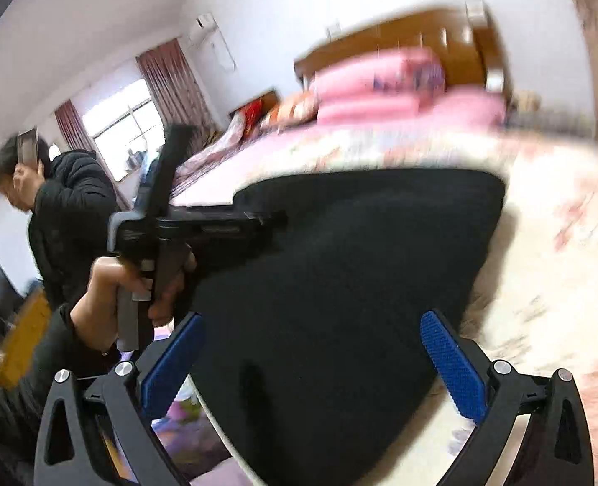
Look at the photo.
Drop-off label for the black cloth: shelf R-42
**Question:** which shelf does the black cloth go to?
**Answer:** It goes to shelf R-42.

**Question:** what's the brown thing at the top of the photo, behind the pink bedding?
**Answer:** It's the headboard of the bed.

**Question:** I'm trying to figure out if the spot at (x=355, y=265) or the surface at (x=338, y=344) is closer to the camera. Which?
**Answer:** The surface at (x=338, y=344)

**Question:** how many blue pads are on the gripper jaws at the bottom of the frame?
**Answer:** two pads

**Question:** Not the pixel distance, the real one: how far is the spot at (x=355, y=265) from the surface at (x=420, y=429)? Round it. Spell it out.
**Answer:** Twelve centimetres

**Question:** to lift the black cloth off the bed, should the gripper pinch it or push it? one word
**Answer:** Pinch

